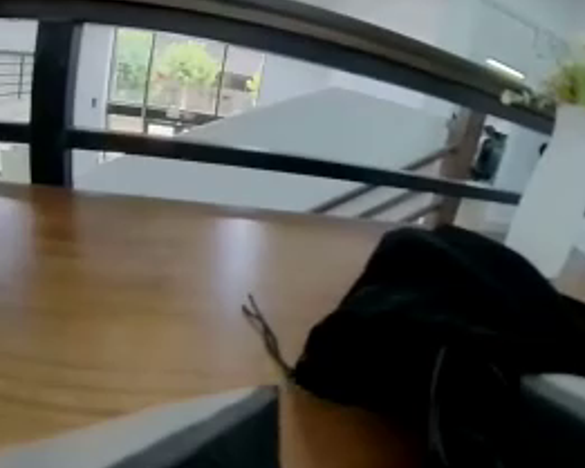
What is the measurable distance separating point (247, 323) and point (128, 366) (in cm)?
9.0

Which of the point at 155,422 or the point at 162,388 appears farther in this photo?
the point at 162,388

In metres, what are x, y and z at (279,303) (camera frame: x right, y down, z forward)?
(-0.013, 0.060, 0.294)

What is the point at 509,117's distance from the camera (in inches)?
22.01

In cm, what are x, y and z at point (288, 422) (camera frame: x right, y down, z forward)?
(-0.7, 10.9, 18.7)

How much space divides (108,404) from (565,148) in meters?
0.543

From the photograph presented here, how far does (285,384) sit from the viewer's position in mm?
213

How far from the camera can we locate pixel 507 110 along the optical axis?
54.7 cm

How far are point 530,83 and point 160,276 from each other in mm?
497

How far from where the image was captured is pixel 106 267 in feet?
1.004

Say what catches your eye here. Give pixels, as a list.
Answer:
- bag (444, 312)

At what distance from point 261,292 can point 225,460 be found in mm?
221

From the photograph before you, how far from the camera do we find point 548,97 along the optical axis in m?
0.347

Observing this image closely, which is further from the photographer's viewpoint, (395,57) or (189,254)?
(395,57)

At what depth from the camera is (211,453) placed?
0.081 meters

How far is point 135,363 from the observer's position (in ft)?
0.695

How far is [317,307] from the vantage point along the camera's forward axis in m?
0.295
